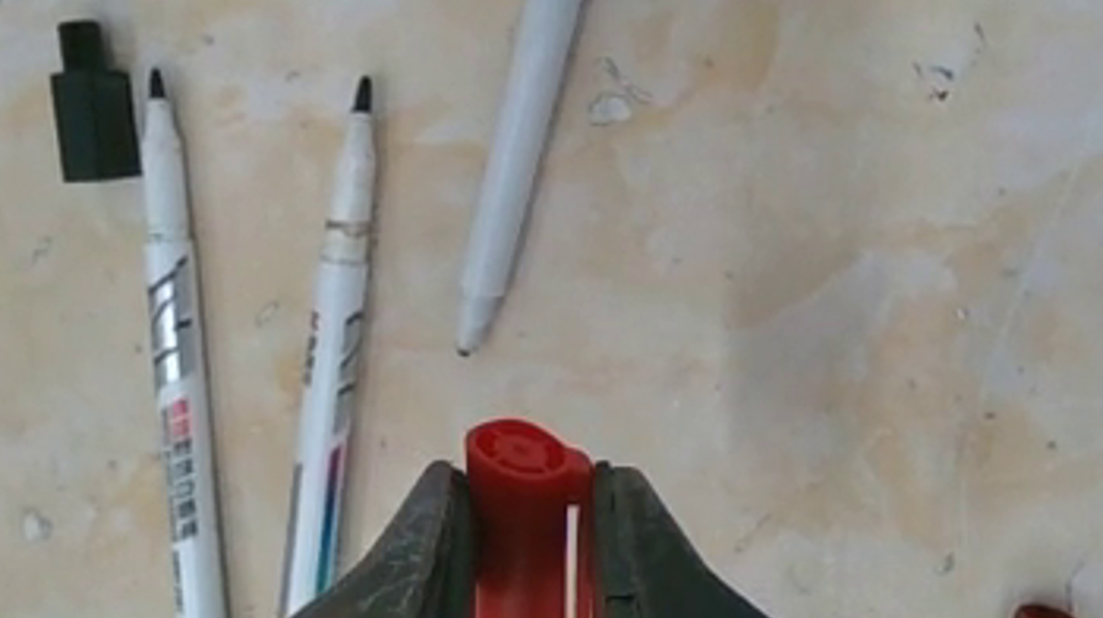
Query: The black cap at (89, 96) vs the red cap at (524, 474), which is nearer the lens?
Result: The red cap.
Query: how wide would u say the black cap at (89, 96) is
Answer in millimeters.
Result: 15 millimeters.
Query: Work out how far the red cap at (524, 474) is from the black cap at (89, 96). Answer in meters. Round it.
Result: 0.16 meters.
